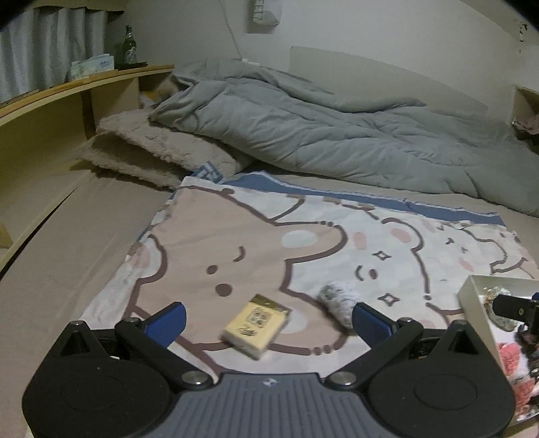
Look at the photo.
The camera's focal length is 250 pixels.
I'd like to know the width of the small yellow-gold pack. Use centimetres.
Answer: ~5.4 cm
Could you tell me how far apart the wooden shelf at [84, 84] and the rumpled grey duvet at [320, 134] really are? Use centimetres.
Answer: ~70.8 cm
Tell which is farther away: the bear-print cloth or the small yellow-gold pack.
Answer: The bear-print cloth
